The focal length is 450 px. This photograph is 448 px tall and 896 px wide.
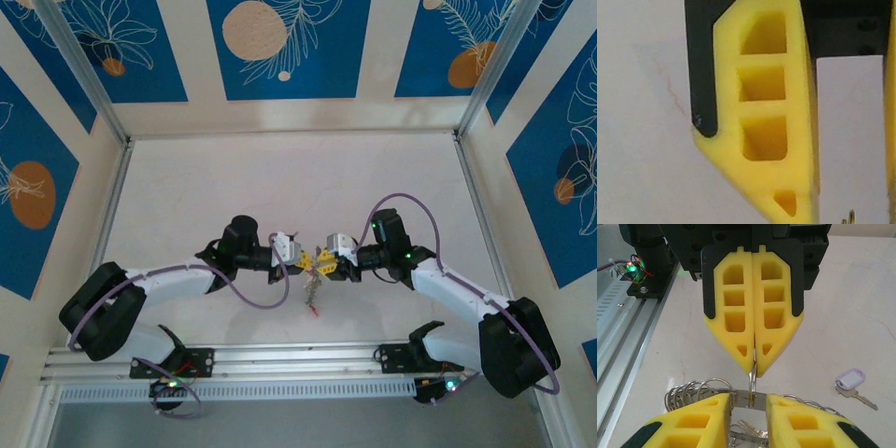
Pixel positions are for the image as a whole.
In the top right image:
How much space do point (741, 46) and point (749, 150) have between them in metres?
0.024

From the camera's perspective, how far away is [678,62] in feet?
1.502

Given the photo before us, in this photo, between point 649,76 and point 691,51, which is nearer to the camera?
point 691,51

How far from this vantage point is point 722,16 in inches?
4.30

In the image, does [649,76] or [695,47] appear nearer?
[695,47]

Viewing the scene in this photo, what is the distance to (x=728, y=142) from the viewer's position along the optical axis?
0.104 meters

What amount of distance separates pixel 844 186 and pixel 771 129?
0.661 feet

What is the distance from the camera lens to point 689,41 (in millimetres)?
110

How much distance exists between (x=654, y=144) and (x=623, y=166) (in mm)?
28

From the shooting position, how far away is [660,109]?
1.327 feet

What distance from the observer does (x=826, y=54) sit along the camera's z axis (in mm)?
156

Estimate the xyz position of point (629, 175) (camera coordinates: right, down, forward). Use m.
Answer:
(-0.084, 0.047, 0.351)

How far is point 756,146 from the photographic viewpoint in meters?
0.112

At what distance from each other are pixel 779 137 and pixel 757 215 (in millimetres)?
195

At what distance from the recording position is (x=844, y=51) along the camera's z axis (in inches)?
6.03

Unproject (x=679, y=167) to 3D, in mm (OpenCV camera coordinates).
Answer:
(-48, 41, 345)

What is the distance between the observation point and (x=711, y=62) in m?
0.108

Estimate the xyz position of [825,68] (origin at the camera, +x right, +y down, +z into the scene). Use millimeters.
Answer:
(69, -39, 396)

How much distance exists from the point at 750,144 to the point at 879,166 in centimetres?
21.2
